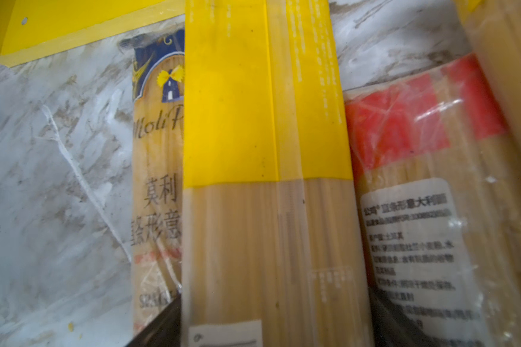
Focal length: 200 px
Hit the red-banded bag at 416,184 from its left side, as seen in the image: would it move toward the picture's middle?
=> No
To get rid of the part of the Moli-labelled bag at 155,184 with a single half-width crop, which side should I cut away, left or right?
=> Left
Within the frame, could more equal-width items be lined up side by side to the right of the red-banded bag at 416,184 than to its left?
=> No
